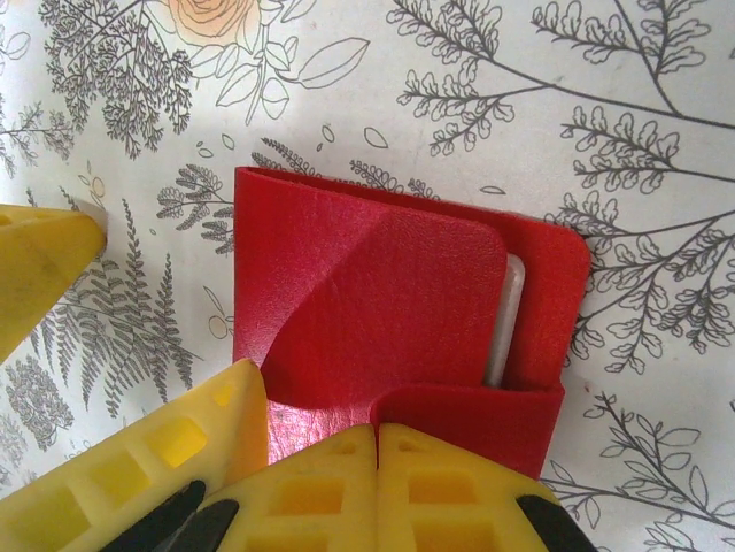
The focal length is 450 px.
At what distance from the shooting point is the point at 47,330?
0.213 meters

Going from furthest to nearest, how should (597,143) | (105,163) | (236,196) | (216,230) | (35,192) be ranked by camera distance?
(35,192), (105,163), (216,230), (236,196), (597,143)

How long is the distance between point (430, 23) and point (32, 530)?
11.7 centimetres

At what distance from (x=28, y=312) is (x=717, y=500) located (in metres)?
0.205

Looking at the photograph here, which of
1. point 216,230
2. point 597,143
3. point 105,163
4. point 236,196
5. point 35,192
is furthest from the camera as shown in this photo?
point 35,192

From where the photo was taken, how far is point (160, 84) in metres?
0.135

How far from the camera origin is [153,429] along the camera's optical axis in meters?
0.091

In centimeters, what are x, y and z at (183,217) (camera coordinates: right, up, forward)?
(-6.0, 1.8, 14.2)

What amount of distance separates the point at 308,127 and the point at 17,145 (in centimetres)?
15.8

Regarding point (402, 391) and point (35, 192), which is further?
point (35, 192)

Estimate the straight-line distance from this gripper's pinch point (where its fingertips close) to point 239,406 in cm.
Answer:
3.2

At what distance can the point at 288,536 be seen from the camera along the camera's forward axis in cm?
5.9

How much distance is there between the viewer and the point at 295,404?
0.376 ft

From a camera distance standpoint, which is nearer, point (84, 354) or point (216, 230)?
point (216, 230)

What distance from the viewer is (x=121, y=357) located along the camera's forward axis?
181 millimetres

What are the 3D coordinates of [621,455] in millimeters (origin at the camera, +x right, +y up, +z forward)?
(49, -36, 88)

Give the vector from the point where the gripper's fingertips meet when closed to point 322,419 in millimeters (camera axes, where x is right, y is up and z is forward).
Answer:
(-13, 0, 17)

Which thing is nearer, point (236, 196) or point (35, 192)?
point (236, 196)

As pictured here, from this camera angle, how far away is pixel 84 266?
6.62 inches

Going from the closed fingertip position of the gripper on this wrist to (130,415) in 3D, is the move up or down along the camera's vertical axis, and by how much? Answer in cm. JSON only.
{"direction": "down", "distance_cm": 2.3}

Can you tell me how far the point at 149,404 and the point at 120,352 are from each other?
2.5 centimetres

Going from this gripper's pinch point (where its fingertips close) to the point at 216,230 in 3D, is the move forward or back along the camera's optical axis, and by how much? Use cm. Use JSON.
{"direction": "forward", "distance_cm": 4.2}

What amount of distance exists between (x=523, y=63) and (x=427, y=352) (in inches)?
2.28

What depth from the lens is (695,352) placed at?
0.254ft

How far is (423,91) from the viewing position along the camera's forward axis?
0.093 meters

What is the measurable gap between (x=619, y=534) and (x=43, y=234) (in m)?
0.186

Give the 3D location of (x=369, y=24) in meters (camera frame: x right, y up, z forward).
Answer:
(0.000, 0.054, 0.096)
